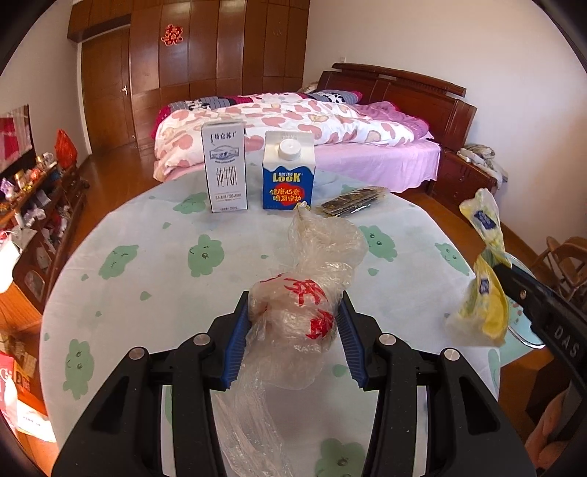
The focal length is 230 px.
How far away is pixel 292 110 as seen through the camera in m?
1.206

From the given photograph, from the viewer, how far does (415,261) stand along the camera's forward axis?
26.1 cm

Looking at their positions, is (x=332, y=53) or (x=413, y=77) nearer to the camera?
(x=413, y=77)

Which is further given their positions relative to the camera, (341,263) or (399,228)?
(399,228)

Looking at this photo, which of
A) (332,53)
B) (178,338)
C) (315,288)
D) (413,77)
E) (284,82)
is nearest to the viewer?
(315,288)

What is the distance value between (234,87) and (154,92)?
1173mm

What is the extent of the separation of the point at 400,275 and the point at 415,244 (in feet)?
0.218

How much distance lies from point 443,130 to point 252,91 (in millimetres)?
2691

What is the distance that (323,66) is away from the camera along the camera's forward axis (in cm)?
266.9

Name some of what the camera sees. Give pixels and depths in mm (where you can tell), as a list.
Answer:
- wooden chair [565,264]
- table [147,228]: 276 mm
- white milk carton [225,167]: 281 mm
- dark snack wrapper [354,201]: 336 mm
- bed [312,125]: 1000 mm
- blue LOOK carton [288,173]: 301 mm

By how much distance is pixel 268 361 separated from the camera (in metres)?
0.101

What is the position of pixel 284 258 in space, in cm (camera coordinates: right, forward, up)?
(-1.1, 25.8, -2.0)

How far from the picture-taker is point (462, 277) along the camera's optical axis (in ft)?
0.778

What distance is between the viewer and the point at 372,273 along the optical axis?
9.79 inches

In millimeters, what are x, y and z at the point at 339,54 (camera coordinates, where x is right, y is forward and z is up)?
(638, 2319, 2604)

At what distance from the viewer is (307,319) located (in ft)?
0.315

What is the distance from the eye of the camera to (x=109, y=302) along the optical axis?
0.594 ft

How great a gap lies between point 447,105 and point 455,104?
77 mm
